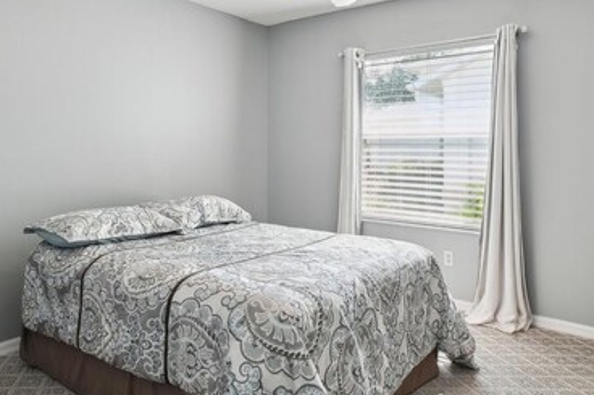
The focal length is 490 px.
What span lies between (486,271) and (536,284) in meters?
0.34

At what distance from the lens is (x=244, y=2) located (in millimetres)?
4029

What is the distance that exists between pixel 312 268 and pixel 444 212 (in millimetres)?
1913

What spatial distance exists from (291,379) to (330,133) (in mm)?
2940

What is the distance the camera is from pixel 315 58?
14.6ft

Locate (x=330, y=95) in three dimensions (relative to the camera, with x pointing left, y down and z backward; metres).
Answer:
(-0.31, -0.93, -4.36)

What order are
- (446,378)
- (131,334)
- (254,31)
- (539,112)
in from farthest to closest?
(254,31), (539,112), (446,378), (131,334)

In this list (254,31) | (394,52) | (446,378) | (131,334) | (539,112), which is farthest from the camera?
(254,31)

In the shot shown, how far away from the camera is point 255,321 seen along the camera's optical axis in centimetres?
182

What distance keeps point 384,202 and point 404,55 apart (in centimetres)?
125

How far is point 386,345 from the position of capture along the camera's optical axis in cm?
225

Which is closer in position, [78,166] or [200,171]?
[78,166]

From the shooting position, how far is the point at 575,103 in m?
3.11

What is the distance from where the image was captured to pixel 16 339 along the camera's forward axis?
3.23m

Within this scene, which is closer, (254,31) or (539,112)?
(539,112)

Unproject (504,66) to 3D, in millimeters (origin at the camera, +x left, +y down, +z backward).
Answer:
(-1461, -920, -3279)

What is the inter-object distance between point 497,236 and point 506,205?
225 millimetres

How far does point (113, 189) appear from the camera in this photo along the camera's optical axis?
363 centimetres

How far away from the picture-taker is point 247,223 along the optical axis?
3598 millimetres

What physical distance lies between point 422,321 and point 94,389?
5.42 feet

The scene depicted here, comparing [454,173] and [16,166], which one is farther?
[454,173]

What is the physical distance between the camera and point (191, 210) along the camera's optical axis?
11.0 feet

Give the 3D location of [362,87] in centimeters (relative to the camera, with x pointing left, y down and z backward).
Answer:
(-58, -96, -416)
